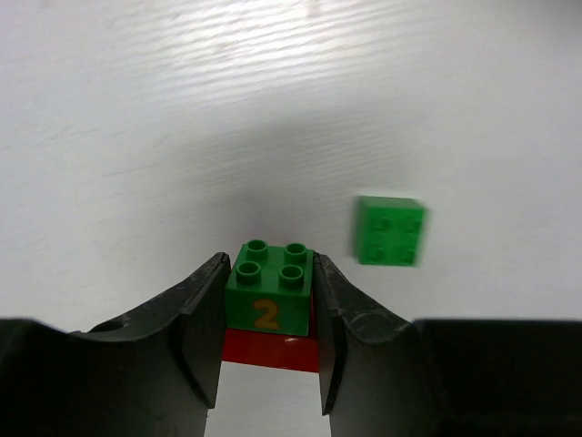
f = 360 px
How far away from the viewer does the red plastic brick at pixel (270, 350) sit? Maybe 136 millimetres.
How much distance separates the camera from point (219, 127)? Roughly 176 millimetres from the viewpoint.
How much distance separates the camera from the white counter at pixel (137, 137)? Its depth is about 176 millimetres.
How far from the camera would you say point (78, 269) is? Depth: 199 millimetres.
how far the red plastic brick at pixel (270, 350) from the white counter at pixel (137, 137) Close to 120 millimetres.
Tell me: point (364, 90) or point (188, 305), which is nearer the camera? Point (188, 305) is the nearer one.
I'm trying to figure out how much farther back point (233, 149) is than point (446, 350). Any idea? Estimated 147 millimetres.
